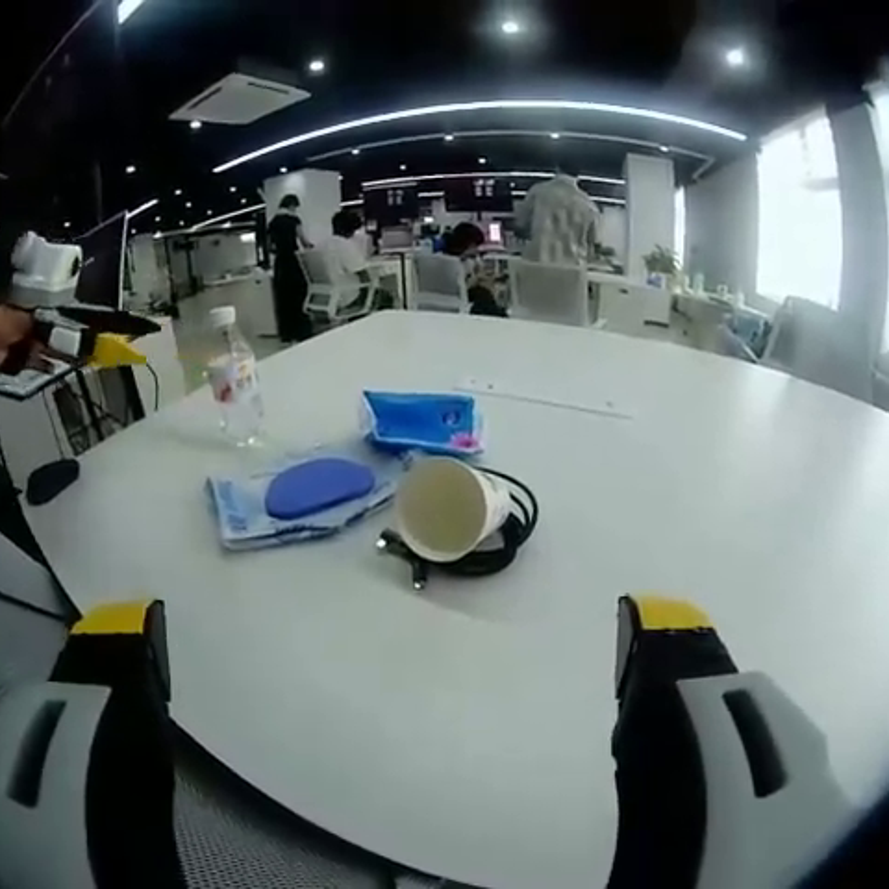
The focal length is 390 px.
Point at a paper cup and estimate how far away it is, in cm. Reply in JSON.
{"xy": [450, 508], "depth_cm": 25.9}
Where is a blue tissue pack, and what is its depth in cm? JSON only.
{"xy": [406, 421], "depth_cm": 44.5}
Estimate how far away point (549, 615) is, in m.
0.24
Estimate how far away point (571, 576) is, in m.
0.27
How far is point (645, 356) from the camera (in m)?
0.78
